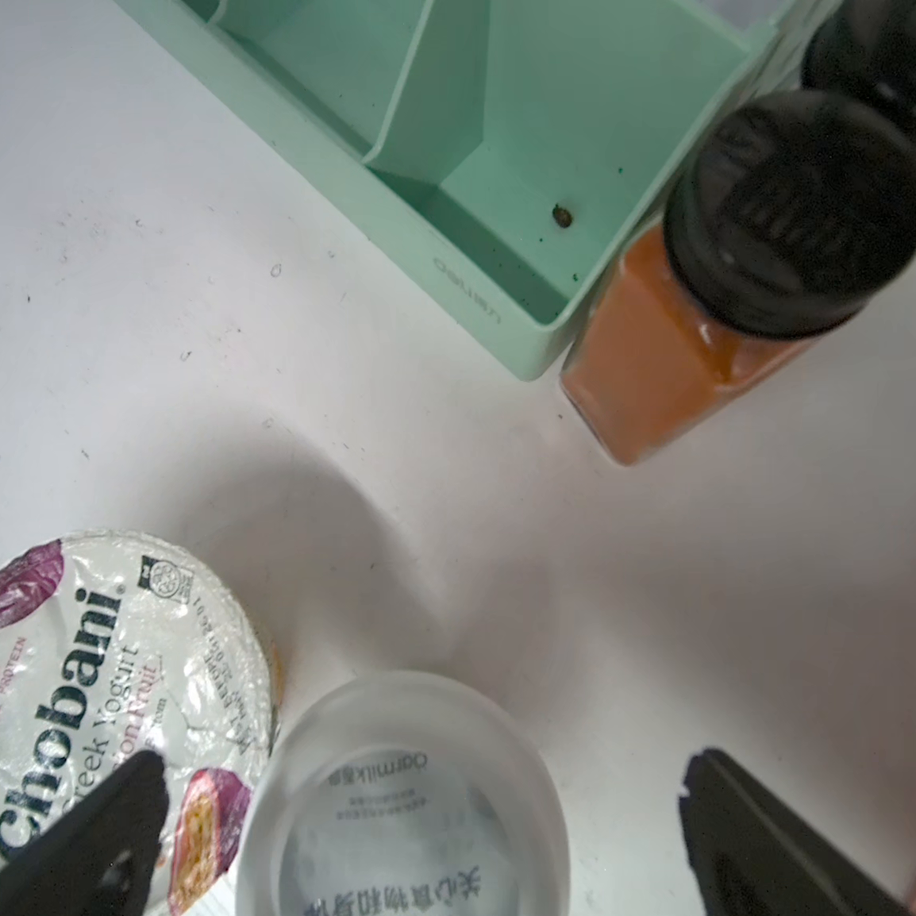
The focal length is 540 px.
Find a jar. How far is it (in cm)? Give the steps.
Position in the image: (789, 229)
Endpoints: (675, 182), (797, 352)
Size in the image = sqrt((797 - 675)**2 + (352 - 182)**2) = 209 px
Real size ~ 4.1 cm
Depth = focal length * real size / size in the image = 540 * 4.1 / 209 = 10.6 cm
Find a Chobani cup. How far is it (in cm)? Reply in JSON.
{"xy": [96, 656], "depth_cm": 13.9}
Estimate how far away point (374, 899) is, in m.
0.111
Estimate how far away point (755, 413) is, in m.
0.195
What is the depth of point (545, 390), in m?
0.200
